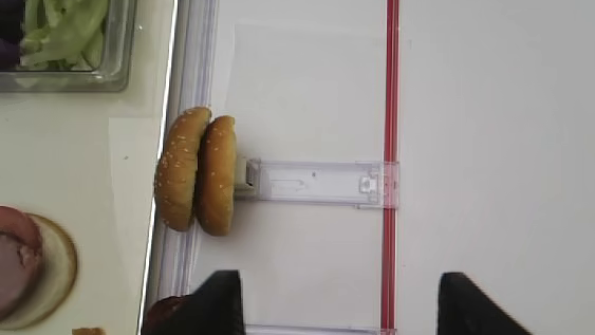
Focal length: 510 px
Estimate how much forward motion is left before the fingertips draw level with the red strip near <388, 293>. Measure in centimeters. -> Roughly 24.1 cm.
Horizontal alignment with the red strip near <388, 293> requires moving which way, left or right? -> Right.
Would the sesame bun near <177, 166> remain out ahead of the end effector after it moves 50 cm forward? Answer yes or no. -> No.
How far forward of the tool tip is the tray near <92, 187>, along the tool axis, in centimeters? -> Roughly 29.5 cm.
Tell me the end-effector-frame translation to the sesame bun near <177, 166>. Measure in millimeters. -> Left by 106 mm, down by 49 mm, forward by 217 mm.
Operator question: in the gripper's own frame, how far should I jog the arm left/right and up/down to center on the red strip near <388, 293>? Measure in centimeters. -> Right by 3.9 cm, down by 16.5 cm.
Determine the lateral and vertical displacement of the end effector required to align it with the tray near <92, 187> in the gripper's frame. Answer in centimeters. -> Left by 20.3 cm, down by 9.8 cm.
